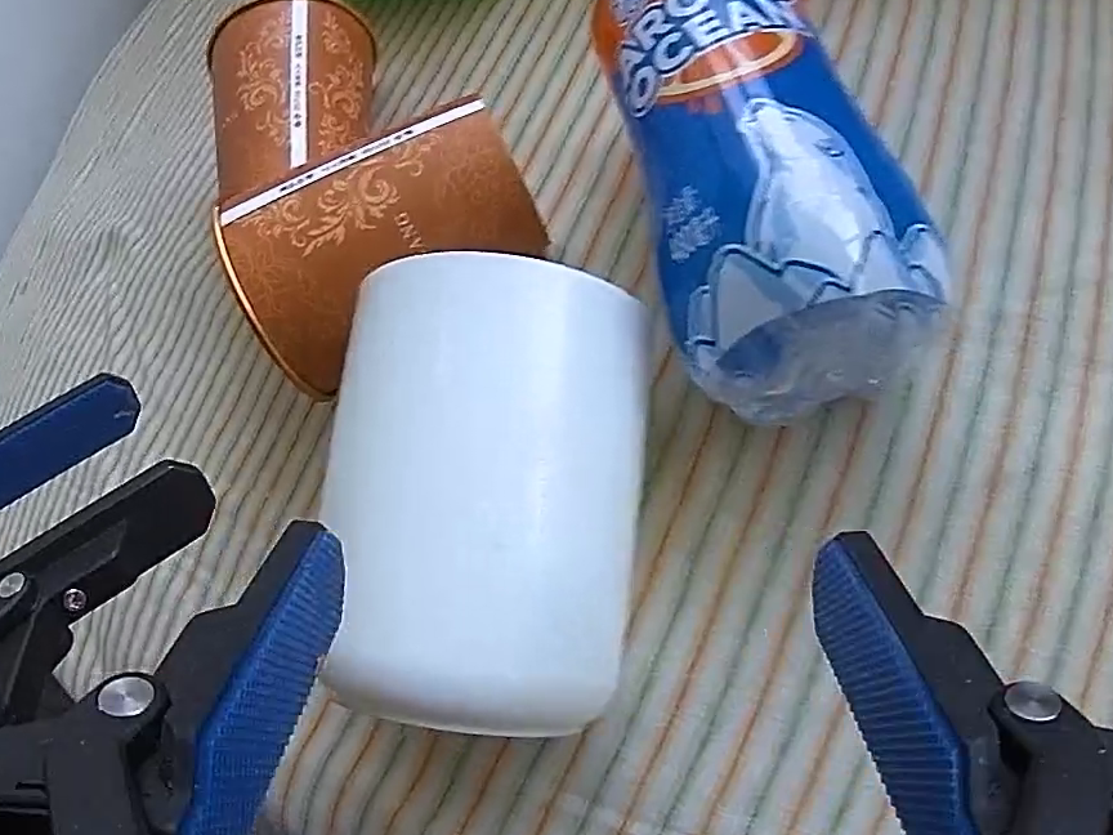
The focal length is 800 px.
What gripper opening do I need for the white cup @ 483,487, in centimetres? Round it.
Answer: Roughly 7 centimetres.
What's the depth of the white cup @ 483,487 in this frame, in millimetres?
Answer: Depth: 149 millimetres.
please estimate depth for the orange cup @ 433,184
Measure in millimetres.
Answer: Its depth is about 210 millimetres.
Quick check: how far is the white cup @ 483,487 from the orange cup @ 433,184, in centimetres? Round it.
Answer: Approximately 9 centimetres.
